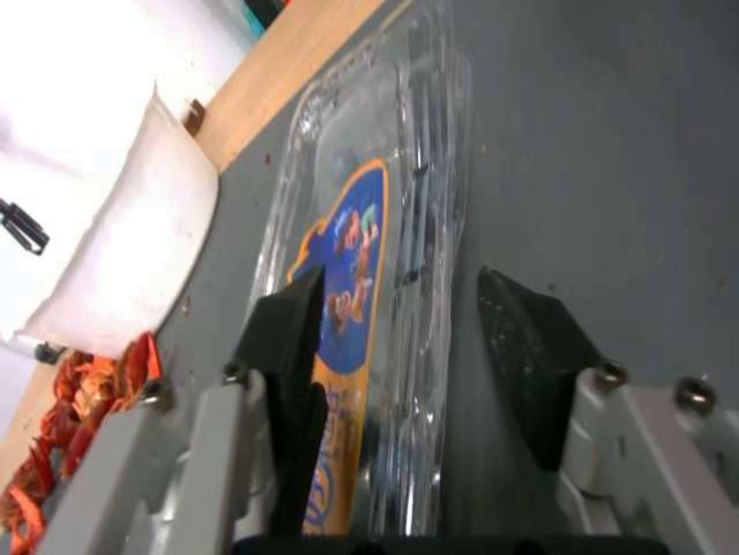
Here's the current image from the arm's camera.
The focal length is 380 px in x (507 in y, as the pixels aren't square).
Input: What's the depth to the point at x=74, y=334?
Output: 31.6 cm.
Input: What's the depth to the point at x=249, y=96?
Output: 46.1 cm.
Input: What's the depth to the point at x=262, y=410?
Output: 8.1 cm.
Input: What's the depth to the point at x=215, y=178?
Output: 39.1 cm.
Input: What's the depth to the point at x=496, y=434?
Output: 12.3 cm.
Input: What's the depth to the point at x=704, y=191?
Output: 11.0 cm.
